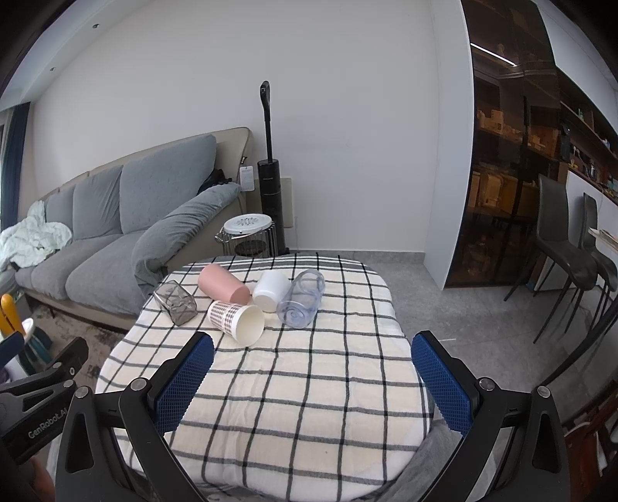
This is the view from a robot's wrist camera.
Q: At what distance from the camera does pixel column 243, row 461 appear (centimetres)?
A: 21.0
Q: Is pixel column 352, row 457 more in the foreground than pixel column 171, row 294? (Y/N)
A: Y
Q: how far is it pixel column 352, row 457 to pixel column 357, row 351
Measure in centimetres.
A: 18.4
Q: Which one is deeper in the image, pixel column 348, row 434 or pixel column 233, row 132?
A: pixel column 233, row 132
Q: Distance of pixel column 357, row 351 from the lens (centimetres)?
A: 37.6
